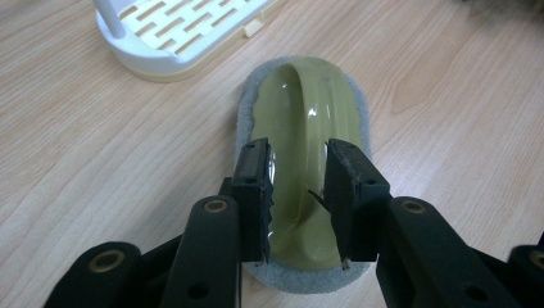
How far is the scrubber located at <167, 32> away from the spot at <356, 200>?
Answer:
166 millimeters
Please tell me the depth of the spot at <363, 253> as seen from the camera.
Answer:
80 millimeters
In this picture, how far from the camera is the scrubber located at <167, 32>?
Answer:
180 millimeters
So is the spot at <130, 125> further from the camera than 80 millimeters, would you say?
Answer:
yep
